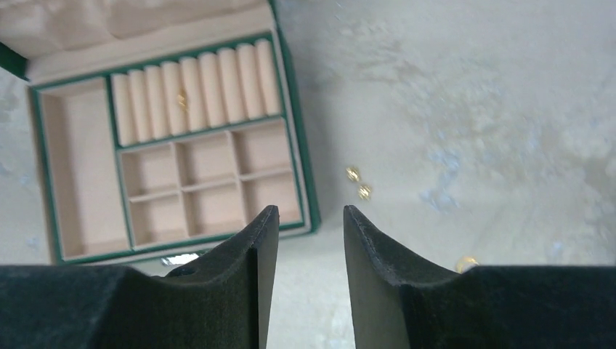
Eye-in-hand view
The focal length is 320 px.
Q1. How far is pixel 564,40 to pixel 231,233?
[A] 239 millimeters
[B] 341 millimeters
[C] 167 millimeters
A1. [B] 341 millimeters

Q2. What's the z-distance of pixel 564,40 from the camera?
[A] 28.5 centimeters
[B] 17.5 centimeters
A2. [A] 28.5 centimeters

